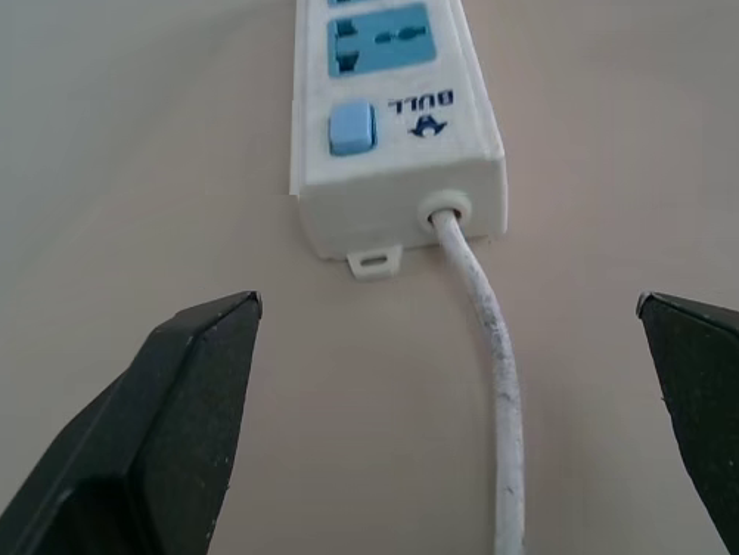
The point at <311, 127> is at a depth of 6.4 in.
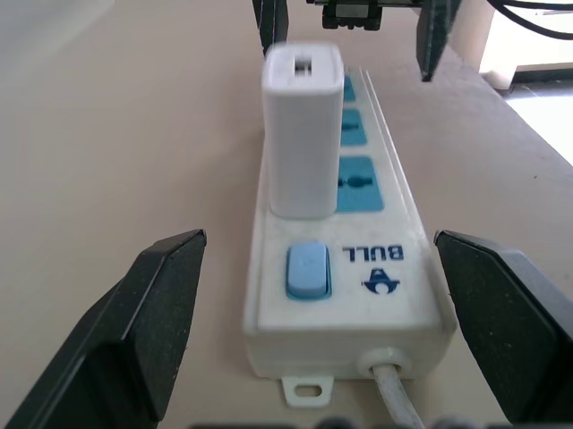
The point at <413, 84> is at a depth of 10.3 in.
